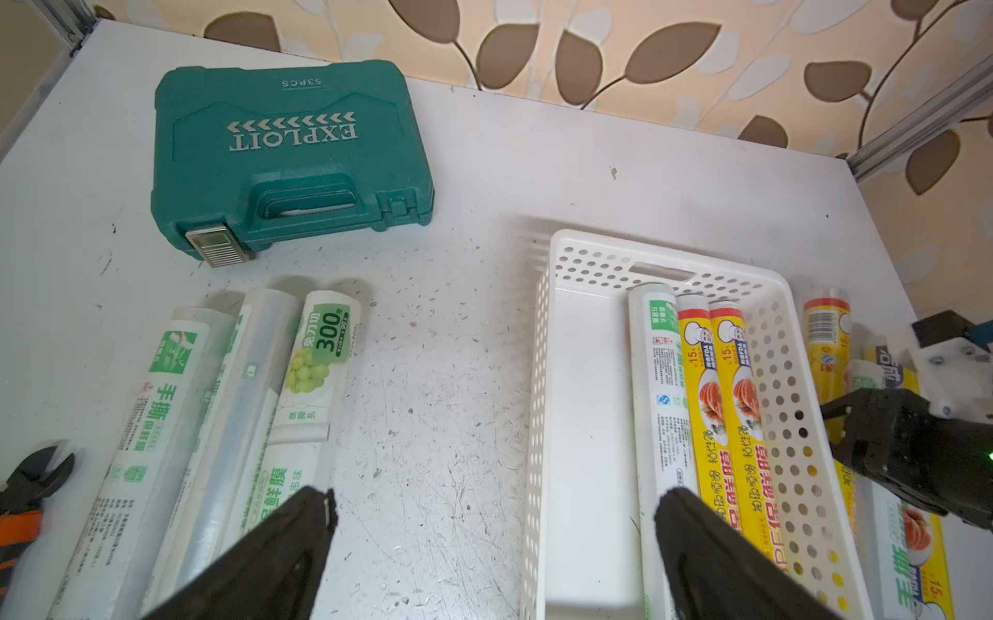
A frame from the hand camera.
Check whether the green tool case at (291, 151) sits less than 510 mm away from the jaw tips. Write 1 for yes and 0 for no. 1
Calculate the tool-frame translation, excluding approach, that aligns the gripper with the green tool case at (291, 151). 198 mm left, 64 mm up
